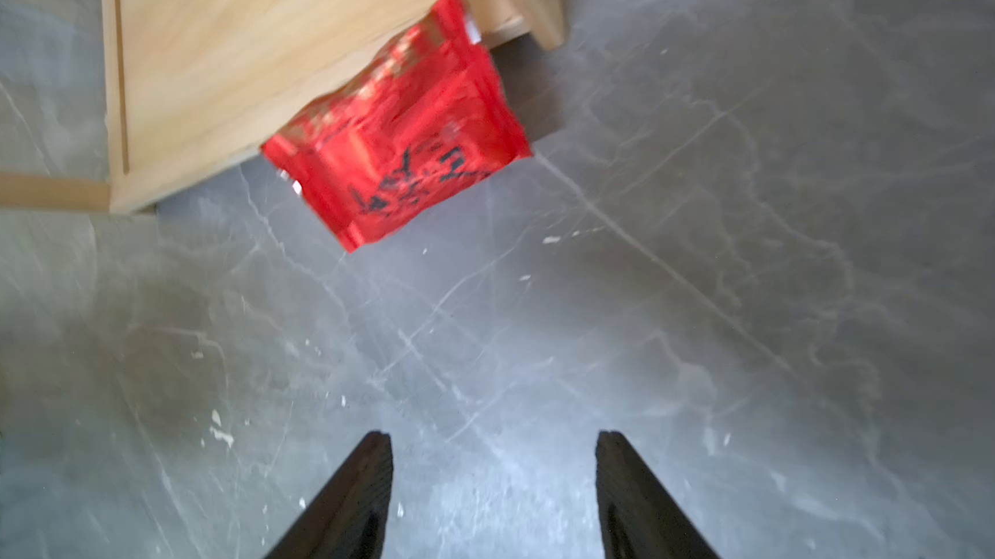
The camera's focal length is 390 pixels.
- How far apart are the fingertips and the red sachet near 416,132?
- 0.102 metres from the fingertips.
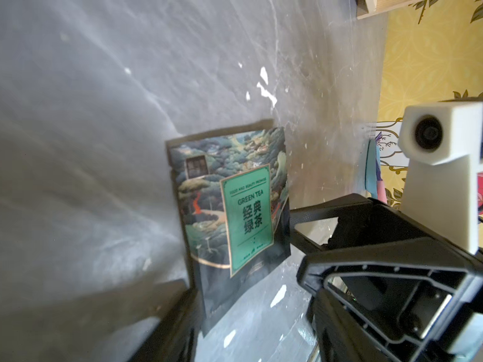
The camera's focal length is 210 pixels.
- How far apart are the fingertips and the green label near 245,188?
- 0.051 metres from the fingertips.
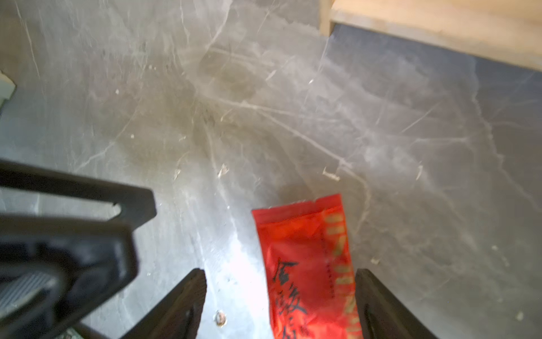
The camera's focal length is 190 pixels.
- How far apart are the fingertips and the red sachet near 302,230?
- 0.028 metres from the fingertips.
